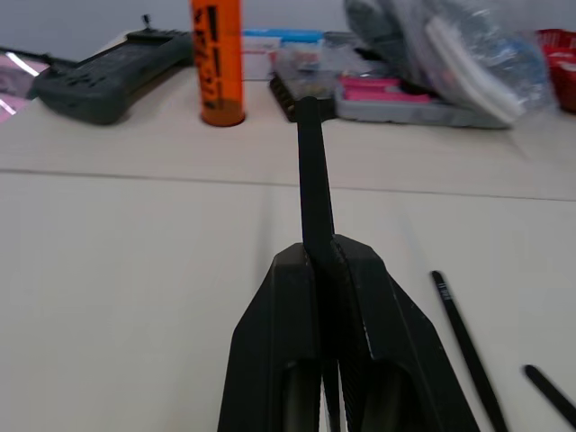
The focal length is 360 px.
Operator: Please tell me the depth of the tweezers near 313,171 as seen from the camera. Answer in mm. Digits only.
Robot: 107
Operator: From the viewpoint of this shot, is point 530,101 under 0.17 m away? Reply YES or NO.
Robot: NO
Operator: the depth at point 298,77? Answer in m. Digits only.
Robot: 0.384
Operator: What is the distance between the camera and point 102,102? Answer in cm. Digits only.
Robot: 32.0
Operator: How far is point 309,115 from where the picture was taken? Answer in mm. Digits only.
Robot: 121
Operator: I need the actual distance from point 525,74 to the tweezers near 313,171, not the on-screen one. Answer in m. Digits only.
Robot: 0.323
